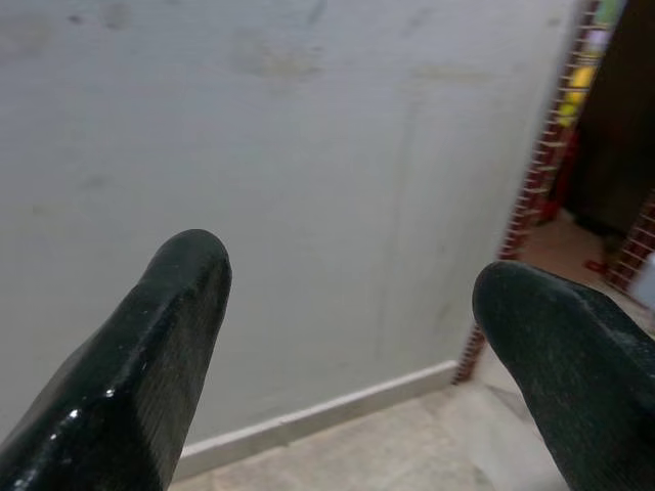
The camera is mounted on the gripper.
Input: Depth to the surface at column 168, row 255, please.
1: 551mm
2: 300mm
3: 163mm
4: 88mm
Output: 4
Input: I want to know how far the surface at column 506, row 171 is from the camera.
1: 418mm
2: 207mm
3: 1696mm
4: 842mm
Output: 4
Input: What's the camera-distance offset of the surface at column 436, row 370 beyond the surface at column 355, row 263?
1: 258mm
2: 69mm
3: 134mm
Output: 1
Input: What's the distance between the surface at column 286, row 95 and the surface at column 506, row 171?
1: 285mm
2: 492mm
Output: 2
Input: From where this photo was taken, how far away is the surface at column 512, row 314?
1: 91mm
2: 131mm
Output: 1
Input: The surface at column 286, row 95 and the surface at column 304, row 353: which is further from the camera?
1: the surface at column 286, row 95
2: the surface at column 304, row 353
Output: 2
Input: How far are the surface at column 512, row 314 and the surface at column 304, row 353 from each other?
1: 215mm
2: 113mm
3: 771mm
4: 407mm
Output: 3
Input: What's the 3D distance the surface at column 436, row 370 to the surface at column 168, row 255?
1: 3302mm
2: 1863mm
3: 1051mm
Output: 3
